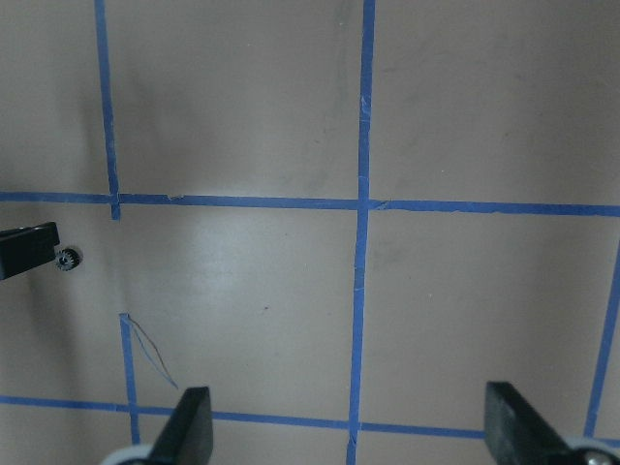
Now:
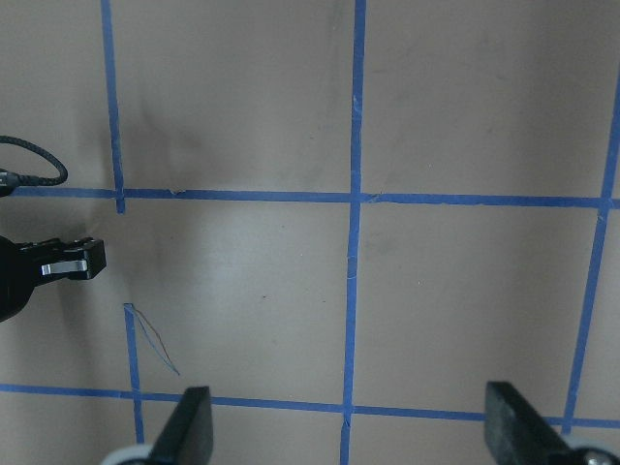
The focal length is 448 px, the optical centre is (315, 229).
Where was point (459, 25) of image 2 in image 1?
[475, 21]
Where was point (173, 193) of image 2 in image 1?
[171, 198]
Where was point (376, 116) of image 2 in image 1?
[385, 118]
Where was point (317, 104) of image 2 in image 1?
[322, 105]
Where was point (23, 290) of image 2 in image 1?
moved
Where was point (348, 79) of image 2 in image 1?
[356, 79]
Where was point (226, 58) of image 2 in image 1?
[226, 56]
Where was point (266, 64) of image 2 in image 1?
[269, 63]
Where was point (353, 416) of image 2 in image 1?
[359, 433]
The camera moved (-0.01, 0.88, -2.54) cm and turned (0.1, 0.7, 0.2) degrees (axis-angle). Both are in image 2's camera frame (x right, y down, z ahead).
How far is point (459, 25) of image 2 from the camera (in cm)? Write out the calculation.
Same point in image 1: (475, 21)
Lens distortion: small
With the camera's turn undone = (475, 21) rotated by (-0.1, -0.7, -0.2) degrees = (468, 22)
Shift in x = 468 - 459 = 9 px, too small to triangulate
Depth ≈ 40.5 cm
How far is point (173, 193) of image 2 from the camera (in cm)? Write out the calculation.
Same point in image 1: (171, 198)
Lens distortion: small
With the camera's turn undone = (171, 198) rotated by (-0.1, -0.7, -0.2) degrees = (165, 199)
Shift in x = 165 - 173 = -8 px, too small to triangulate
Depth ≈ 46.5 cm
